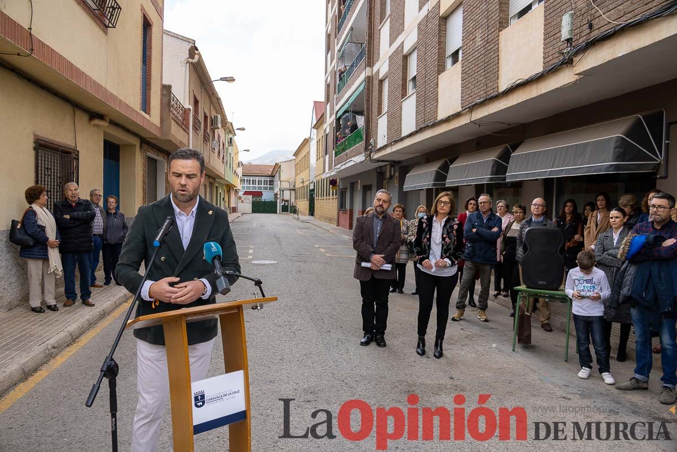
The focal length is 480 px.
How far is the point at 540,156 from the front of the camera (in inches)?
354

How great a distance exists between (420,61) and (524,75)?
6241 millimetres

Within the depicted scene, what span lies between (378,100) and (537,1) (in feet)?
35.4

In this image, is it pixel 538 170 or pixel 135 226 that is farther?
pixel 538 170

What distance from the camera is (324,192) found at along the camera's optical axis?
134ft

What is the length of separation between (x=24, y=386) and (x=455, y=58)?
11.9 meters

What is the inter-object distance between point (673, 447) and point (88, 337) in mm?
6165

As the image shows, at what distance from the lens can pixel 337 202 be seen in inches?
1353

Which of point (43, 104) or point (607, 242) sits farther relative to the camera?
point (43, 104)

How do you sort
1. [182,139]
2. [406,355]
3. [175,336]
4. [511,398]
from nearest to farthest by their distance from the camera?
[175,336], [511,398], [406,355], [182,139]

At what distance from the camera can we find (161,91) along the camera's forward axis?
1459 centimetres

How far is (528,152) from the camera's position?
31.0 feet

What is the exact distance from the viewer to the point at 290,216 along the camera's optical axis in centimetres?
6209

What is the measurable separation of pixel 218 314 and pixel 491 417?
101 inches

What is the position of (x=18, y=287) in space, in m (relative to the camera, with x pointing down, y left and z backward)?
(0.92, 4.74, -7.14)

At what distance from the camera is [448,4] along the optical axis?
1254 centimetres

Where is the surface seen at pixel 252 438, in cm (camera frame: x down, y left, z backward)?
(150, 61, -340)

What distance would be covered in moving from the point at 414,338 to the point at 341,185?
2712cm

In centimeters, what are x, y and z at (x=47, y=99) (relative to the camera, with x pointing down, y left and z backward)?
(-215, 495, -820)

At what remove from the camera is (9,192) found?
23.1ft

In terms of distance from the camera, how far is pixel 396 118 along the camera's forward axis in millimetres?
16766

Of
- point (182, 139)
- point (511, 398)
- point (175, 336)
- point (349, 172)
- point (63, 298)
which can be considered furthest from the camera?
point (349, 172)
